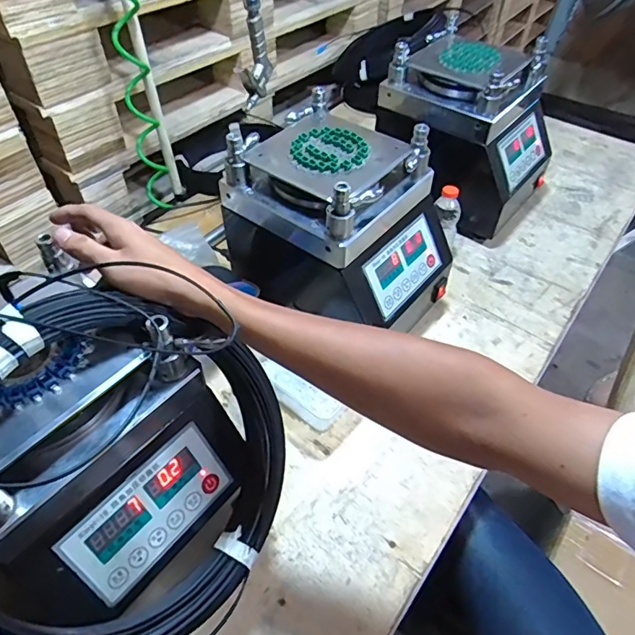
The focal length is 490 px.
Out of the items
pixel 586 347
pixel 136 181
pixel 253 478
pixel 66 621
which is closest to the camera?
pixel 66 621

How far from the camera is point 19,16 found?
73.2 cm

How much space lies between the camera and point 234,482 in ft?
1.72

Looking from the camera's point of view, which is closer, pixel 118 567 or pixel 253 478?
pixel 118 567

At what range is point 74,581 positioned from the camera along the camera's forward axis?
0.42 metres

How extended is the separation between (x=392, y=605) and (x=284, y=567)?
12.6cm

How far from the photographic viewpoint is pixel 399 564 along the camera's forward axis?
1.896 feet

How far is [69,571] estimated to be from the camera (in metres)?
0.42

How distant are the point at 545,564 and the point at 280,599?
36.0 centimetres

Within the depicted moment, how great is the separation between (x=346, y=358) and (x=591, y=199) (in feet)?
3.10

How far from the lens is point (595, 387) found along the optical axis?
1.30m

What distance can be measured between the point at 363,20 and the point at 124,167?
0.84 metres

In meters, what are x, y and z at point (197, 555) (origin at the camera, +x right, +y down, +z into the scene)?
(-0.142, 0.281, 0.586)

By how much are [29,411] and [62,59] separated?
681 millimetres

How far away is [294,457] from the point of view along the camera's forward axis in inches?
26.00

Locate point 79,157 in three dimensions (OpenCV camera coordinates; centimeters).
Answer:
(-43.8, -29.6, 89.4)

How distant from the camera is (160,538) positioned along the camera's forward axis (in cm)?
47.3

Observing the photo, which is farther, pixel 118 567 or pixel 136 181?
pixel 136 181

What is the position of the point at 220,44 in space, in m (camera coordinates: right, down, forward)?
(-0.219, -0.618, 1.093)

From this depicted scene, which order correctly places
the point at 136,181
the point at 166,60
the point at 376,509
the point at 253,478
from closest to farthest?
the point at 253,478, the point at 376,509, the point at 166,60, the point at 136,181

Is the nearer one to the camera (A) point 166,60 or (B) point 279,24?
(A) point 166,60

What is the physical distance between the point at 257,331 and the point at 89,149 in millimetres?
710

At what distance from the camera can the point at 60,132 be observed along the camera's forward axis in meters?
0.85
